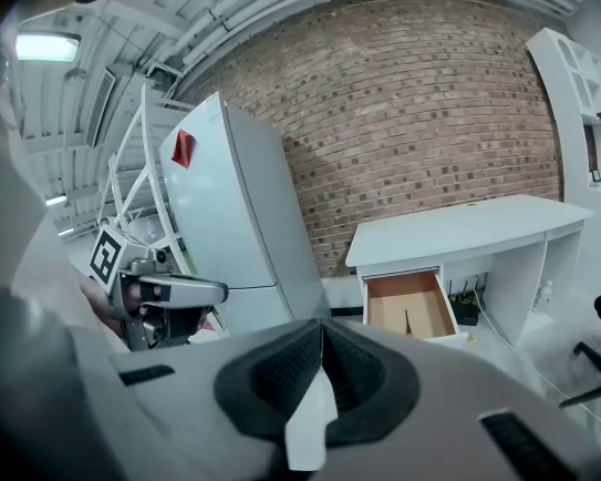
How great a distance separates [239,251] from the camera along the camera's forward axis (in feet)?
2.324

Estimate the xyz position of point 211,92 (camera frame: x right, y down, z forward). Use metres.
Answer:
(-0.847, -1.315, 1.139)

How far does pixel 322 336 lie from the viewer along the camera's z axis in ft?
0.336

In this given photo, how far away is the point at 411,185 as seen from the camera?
34.45 inches

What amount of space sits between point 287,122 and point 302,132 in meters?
0.145

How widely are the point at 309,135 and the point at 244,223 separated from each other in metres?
0.780

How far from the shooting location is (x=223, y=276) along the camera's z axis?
810mm

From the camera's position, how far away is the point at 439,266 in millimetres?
482

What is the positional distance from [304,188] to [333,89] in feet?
2.344

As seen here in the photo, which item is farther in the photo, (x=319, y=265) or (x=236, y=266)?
(x=319, y=265)

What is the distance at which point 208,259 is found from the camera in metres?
0.811

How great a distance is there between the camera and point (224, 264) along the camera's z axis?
0.775 meters

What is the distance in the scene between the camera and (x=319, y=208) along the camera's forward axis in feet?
3.779

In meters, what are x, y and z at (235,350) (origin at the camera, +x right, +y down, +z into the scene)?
(-0.030, 0.049, 0.066)

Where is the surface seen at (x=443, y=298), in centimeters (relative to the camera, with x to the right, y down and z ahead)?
(47.9, 20.6, 43.5)

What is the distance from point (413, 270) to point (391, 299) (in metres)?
0.172

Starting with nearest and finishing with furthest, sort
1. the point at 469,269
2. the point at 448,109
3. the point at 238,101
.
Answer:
the point at 448,109
the point at 469,269
the point at 238,101

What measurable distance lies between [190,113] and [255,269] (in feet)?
2.494

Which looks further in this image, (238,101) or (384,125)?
(238,101)

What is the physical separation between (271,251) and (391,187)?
0.814m

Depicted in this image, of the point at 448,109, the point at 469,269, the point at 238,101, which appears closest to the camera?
the point at 448,109

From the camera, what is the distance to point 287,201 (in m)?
0.978
